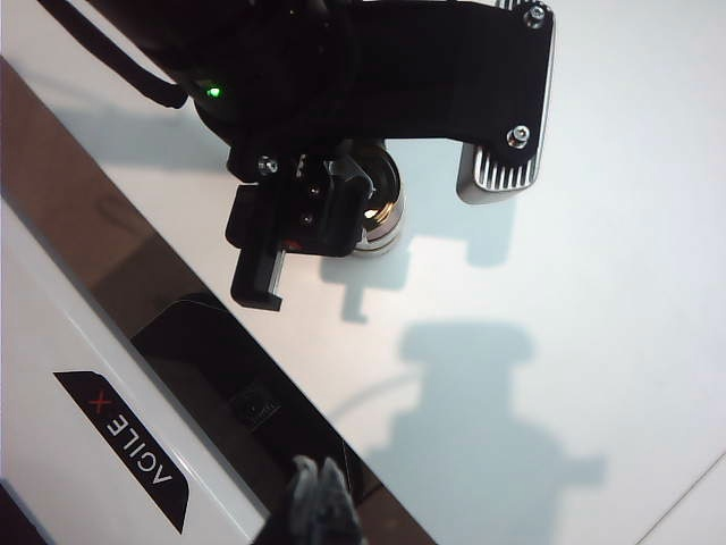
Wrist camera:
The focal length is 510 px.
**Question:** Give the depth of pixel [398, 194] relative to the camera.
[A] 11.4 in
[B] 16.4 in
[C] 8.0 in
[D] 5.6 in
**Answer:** A

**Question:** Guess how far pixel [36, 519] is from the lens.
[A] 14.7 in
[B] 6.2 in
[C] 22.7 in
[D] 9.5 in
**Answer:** A

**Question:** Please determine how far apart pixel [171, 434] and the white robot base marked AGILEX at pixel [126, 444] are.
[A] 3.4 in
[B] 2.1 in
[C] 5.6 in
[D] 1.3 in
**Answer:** D

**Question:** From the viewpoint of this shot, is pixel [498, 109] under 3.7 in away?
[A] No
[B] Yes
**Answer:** A

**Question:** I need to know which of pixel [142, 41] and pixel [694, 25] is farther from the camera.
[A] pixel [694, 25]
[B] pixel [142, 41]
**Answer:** A

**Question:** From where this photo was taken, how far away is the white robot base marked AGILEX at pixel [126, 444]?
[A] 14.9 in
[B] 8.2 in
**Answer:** A

